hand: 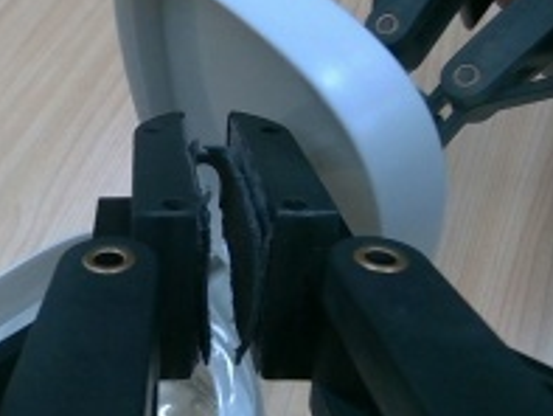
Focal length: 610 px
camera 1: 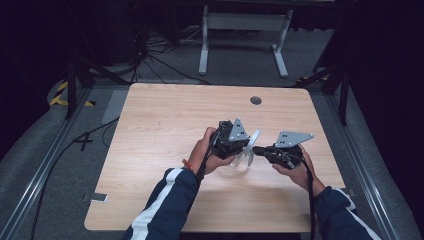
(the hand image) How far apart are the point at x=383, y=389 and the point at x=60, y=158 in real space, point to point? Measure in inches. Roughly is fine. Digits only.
11
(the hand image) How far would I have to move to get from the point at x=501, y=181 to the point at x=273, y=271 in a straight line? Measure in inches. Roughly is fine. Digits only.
9
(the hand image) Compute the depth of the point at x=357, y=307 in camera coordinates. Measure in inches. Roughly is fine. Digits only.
3
